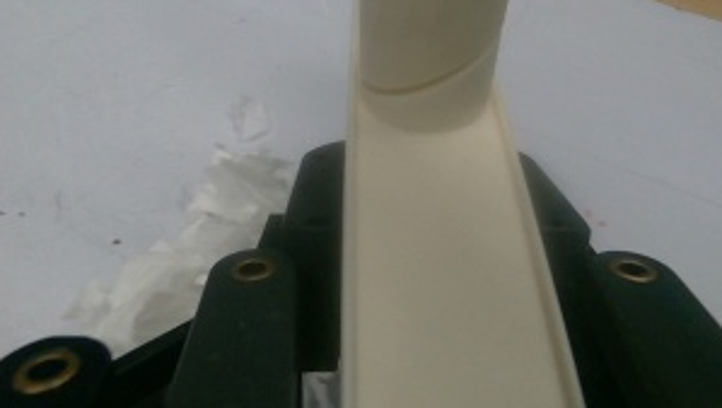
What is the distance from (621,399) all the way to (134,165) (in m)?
0.182

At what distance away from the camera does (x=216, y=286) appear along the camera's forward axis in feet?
0.230

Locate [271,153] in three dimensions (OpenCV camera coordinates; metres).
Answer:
(-0.035, -0.020, 0.206)

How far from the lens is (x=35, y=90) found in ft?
0.713

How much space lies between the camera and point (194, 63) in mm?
235

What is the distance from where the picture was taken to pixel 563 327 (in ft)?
0.223

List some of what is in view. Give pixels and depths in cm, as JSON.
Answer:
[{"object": "cream brush", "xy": [440, 281], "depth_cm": 7.5}]

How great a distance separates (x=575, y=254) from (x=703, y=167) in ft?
0.599

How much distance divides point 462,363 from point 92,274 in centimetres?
14.2

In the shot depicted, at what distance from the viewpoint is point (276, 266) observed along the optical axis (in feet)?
0.242

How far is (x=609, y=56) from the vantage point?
0.862ft

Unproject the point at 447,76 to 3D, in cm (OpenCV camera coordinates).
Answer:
(1.5, -2.2, 8.8)

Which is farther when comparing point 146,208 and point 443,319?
point 146,208

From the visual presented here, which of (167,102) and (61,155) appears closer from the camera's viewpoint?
(61,155)

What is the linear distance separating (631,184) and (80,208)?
0.209 m

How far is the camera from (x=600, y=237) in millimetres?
193

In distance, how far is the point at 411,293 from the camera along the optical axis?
73 mm

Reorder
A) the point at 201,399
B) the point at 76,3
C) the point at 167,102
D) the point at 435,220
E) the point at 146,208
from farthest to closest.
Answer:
the point at 76,3 > the point at 167,102 > the point at 146,208 > the point at 435,220 > the point at 201,399
